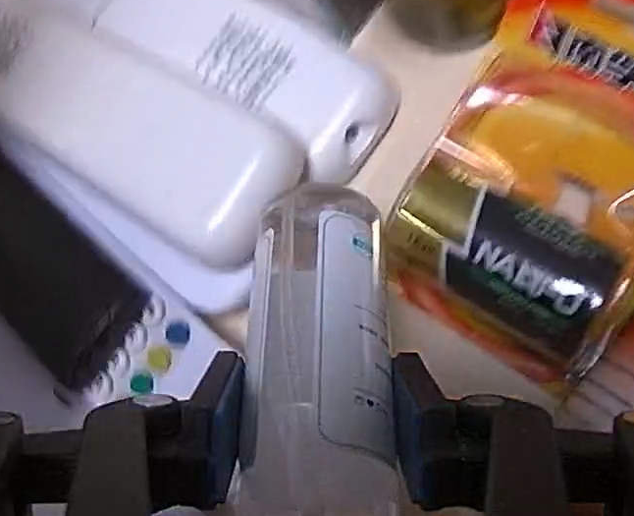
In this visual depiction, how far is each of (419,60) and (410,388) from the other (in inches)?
5.24

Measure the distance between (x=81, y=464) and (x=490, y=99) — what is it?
6.32 inches

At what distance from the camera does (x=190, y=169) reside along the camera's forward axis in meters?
0.197

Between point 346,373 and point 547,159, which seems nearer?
point 346,373

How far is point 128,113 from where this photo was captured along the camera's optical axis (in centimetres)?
20.8

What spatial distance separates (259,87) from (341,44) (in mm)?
28

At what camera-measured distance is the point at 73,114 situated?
0.704ft

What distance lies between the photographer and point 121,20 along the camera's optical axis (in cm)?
24.2

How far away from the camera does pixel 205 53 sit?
22.6 cm

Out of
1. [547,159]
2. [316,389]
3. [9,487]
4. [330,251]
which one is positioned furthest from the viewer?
[547,159]

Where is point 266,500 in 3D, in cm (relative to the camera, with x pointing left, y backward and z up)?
(0.8, -11.6, -3.9)

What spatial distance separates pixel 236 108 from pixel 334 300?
0.083 metres

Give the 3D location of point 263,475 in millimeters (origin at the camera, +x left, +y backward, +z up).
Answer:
(9, -118, -36)

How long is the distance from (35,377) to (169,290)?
0.155 feet

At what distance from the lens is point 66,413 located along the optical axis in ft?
0.646

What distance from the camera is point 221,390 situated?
0.387 ft

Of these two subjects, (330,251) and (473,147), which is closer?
(330,251)

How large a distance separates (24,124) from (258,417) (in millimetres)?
146

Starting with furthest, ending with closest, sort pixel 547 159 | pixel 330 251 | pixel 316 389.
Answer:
1. pixel 547 159
2. pixel 330 251
3. pixel 316 389

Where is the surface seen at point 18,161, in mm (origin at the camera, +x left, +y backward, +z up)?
(102, -238, 31)

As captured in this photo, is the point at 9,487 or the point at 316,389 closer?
the point at 9,487

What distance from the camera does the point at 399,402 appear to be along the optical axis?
121mm

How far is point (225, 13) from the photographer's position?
0.746 ft
